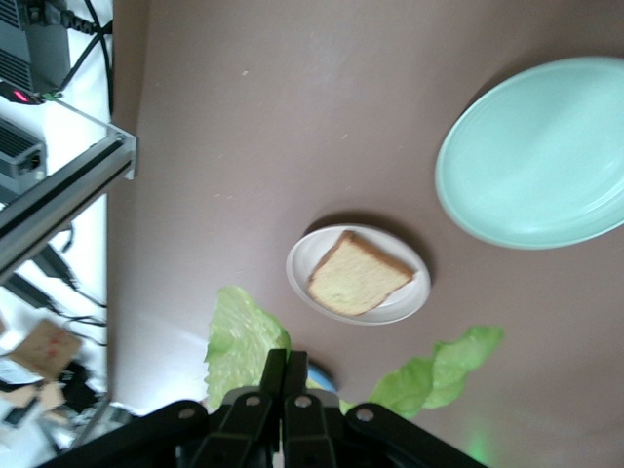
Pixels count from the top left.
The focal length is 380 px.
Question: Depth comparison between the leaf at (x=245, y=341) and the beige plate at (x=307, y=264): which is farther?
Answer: It's the beige plate.

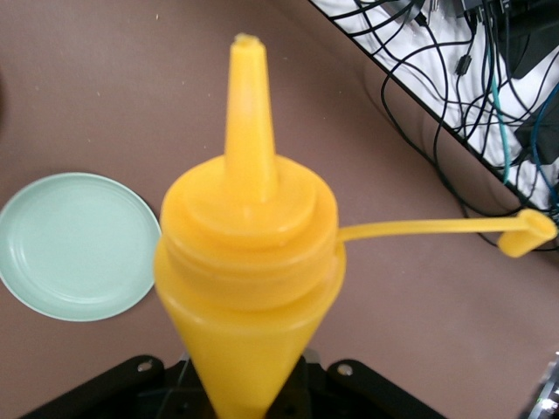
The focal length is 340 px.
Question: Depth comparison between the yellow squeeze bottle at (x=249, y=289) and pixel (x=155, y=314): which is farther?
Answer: It's pixel (x=155, y=314).

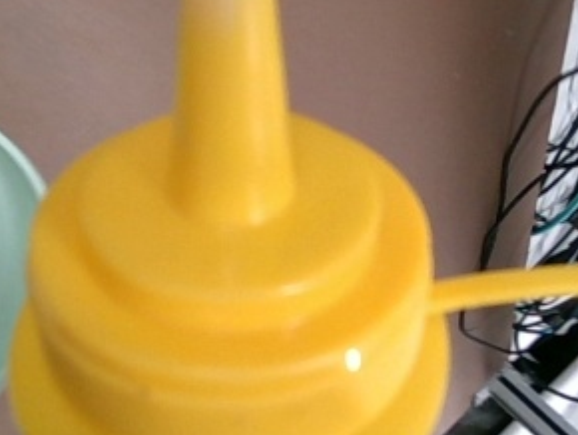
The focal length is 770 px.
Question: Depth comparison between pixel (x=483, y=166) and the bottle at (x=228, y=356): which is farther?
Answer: It's pixel (x=483, y=166).

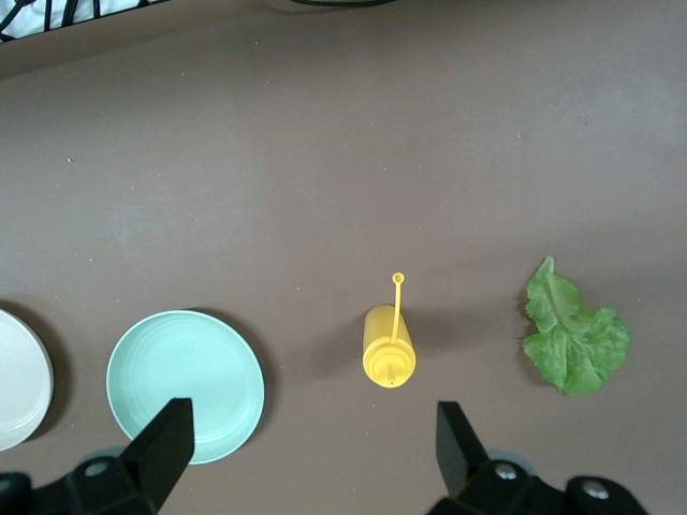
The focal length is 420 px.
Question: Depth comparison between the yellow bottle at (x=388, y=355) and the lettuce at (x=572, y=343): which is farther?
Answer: It's the lettuce.

